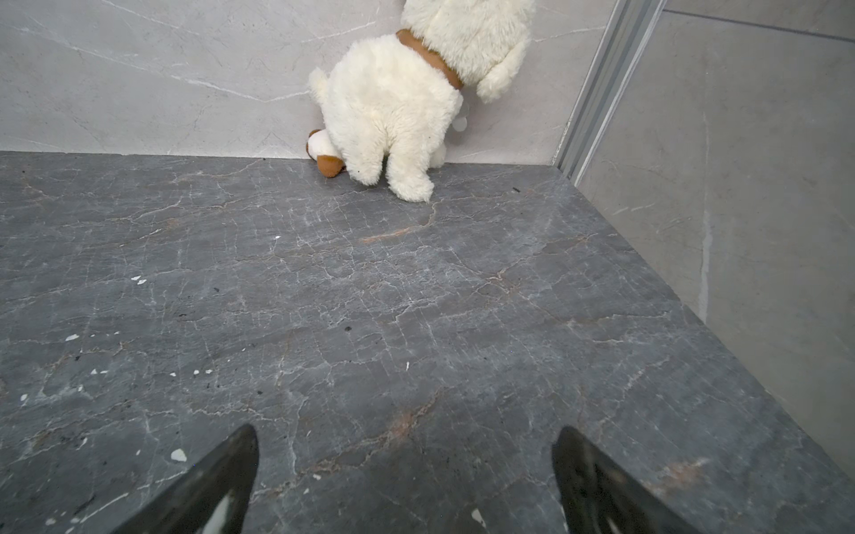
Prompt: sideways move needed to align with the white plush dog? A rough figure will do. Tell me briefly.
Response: 24mm to the left, approximately.

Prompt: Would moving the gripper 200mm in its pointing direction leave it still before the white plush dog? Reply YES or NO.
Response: YES

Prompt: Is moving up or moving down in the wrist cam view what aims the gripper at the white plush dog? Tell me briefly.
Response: Needs to go up.

